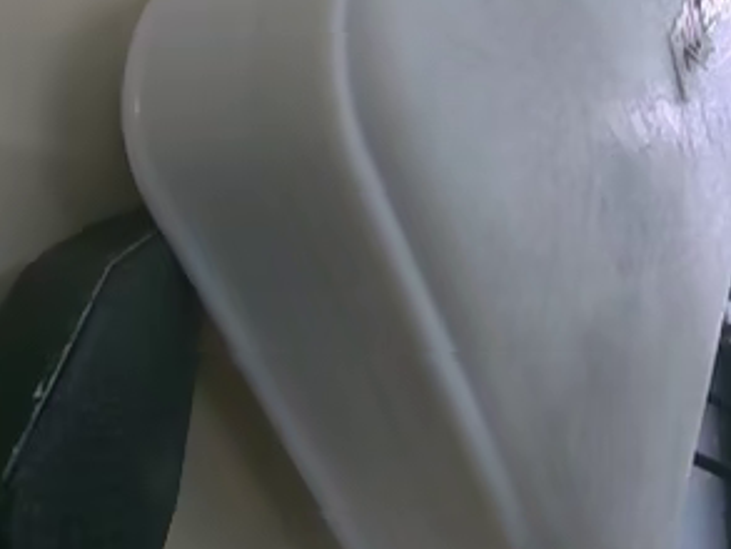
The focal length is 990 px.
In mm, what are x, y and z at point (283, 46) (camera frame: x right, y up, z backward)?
(-6, 17, -74)

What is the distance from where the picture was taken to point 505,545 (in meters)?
0.089

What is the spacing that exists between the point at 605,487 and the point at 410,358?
3.1 centimetres

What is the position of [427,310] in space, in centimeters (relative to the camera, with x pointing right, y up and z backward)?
(0.5, -0.3, -7.7)

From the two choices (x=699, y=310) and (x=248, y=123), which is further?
(x=699, y=310)

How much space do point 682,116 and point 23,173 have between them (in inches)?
3.62

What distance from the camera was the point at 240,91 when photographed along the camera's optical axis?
0.075 meters

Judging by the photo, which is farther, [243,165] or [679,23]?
[679,23]

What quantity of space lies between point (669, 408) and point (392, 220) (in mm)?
60

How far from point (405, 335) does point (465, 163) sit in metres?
0.015

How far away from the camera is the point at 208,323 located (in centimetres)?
9.2

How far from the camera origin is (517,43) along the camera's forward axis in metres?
0.091

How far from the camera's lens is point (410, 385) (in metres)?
0.081

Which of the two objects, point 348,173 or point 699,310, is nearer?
point 348,173

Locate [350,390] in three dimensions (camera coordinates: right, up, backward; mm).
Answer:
(-1, -9, -84)

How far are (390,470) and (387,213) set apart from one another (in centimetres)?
2.6

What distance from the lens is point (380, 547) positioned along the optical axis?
96 millimetres

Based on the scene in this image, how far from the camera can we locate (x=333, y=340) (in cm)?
8.2

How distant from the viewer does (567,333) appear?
94 mm

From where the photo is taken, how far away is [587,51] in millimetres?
107
